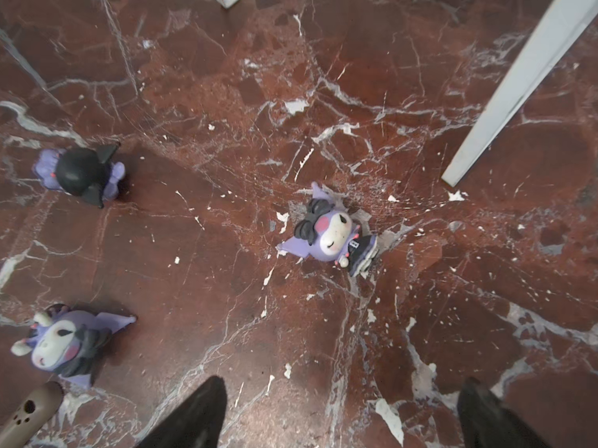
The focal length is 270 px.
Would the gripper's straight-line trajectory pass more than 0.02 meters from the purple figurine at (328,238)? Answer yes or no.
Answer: no
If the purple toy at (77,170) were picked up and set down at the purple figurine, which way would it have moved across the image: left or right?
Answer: right
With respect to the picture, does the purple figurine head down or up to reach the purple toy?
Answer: up
